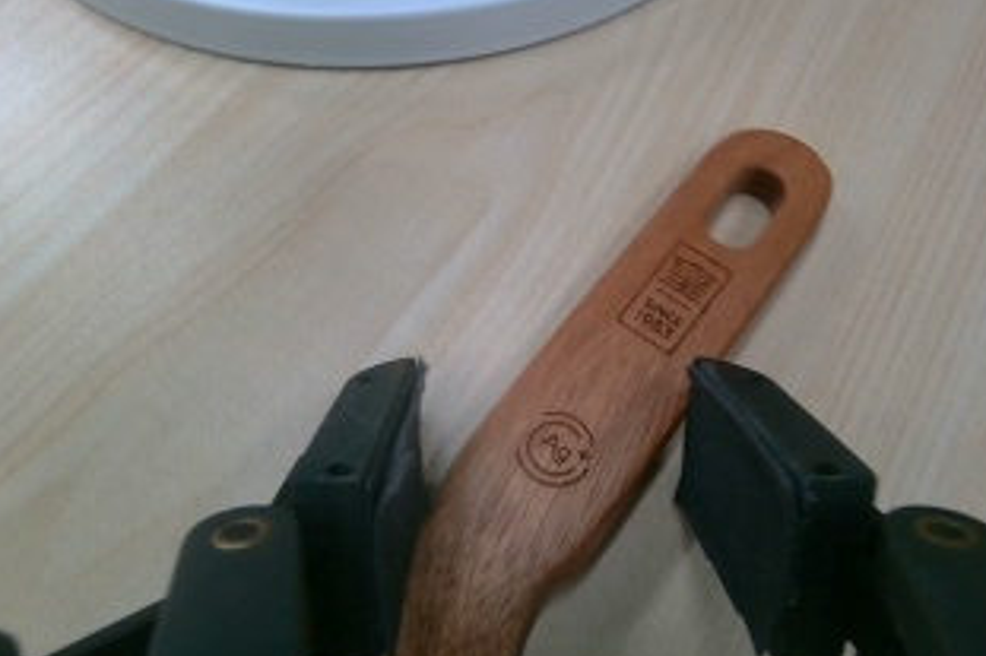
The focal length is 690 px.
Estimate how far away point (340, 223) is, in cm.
12.9
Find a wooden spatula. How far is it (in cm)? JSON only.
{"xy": [540, 486], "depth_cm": 10.4}
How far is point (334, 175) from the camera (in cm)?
13.3
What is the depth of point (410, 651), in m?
0.091
